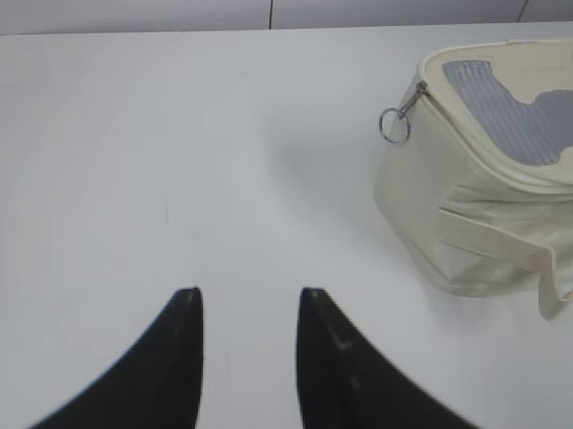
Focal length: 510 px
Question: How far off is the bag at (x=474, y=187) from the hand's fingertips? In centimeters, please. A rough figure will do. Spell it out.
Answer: Twenty-seven centimetres

